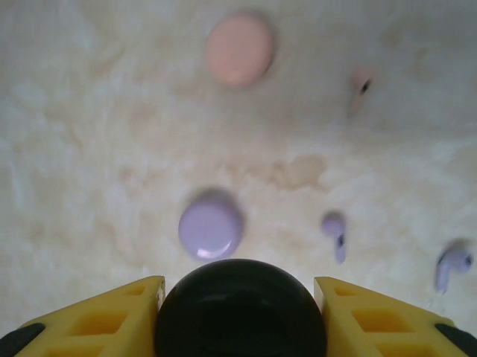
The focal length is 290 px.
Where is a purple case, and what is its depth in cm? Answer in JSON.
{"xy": [210, 227], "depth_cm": 21.6}
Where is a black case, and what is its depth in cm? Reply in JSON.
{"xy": [238, 316], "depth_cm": 7.2}
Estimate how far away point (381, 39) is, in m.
0.199
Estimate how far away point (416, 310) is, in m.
0.069
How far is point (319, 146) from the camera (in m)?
0.213
